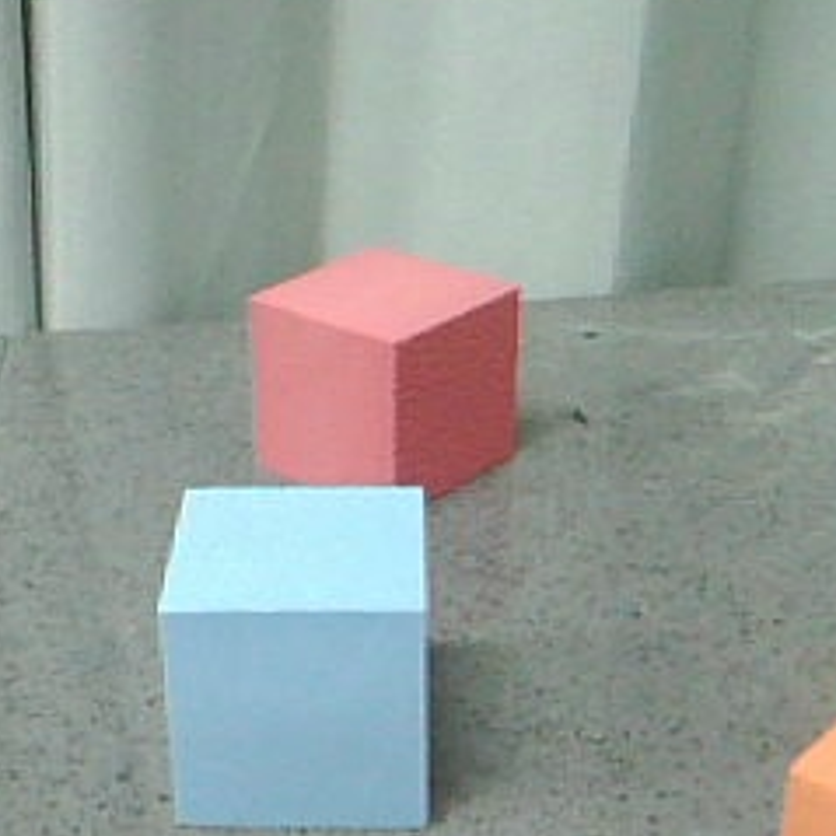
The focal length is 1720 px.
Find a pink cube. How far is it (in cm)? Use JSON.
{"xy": [379, 351], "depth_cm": 51.2}
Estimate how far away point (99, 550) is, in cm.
53.1
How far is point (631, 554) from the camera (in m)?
0.514
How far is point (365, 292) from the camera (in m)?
0.540
